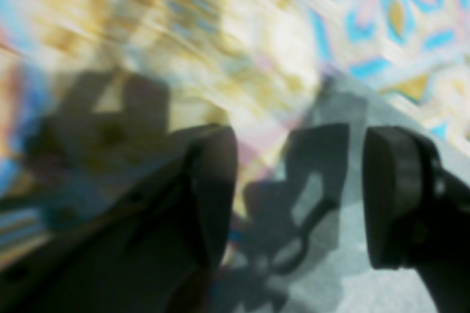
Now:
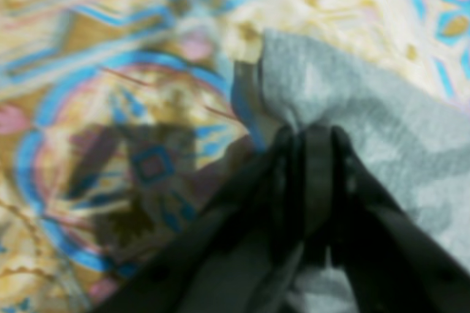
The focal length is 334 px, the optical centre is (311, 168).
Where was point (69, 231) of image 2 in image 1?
out of view
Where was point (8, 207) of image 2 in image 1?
out of view
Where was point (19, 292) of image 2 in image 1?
out of view
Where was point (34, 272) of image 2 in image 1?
out of view
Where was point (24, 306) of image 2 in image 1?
out of view
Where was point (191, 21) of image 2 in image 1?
out of view
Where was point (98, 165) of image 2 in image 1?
out of view
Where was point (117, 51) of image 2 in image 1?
out of view
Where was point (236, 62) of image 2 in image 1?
out of view
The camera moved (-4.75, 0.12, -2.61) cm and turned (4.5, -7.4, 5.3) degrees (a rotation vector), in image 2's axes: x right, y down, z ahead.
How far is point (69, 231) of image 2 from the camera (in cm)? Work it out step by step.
Same point in image 1: out of view, so can't triangulate
Depth ≈ 12.6 cm
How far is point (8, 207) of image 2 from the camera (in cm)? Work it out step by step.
Same point in image 1: out of view, so can't triangulate
Depth ≈ 12.1 cm
